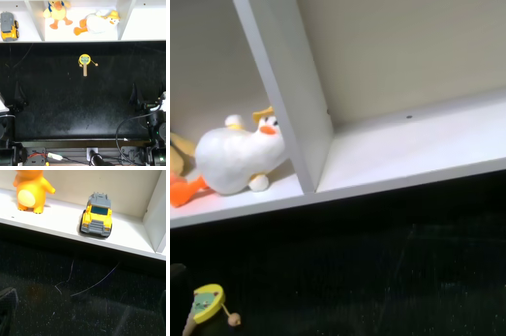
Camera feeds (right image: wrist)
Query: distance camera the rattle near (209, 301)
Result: 338 millimeters
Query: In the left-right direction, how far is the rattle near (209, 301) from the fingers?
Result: left 146 millimeters
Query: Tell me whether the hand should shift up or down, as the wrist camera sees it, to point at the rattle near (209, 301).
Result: down
